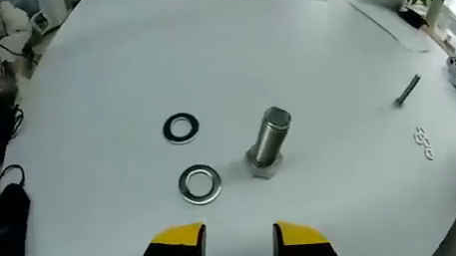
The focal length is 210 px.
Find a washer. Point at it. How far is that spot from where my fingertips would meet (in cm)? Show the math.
Where the fingertips would meet: pixel (231, 213), depth: about 12.4 cm
Washer: pixel (198, 168), depth: about 18.3 cm
Ahead = object depth - fingertip depth = 18.3 - 12.4 = 5.9 cm
Right of the fingertips: about -3.1 cm
Down from the fingertips: about -1.8 cm
Straight-line distance = sqrt(ahead^2 + right^2 + down^2) = sqrt(5.9^2 + (-3.1)^2 + (-1.8)^2) = 6.9 cm
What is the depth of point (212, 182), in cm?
17.8
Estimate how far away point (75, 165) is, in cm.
17.4
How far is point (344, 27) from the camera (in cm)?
38.1
